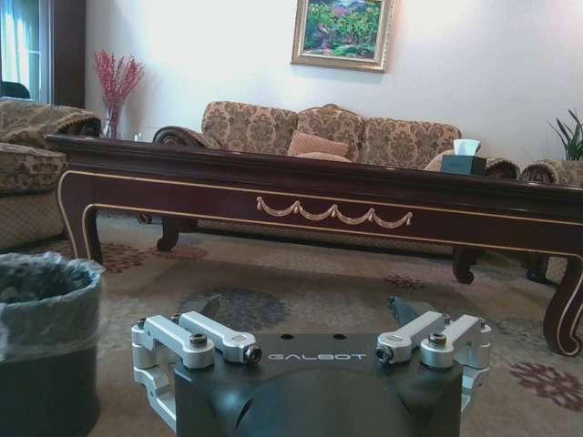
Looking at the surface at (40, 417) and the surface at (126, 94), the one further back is the surface at (126, 94).
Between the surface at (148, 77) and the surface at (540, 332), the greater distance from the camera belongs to the surface at (148, 77).
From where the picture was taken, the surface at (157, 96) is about 3.15 m away.
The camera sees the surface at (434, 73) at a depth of 3.00 m.
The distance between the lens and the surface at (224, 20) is 3.03 m.
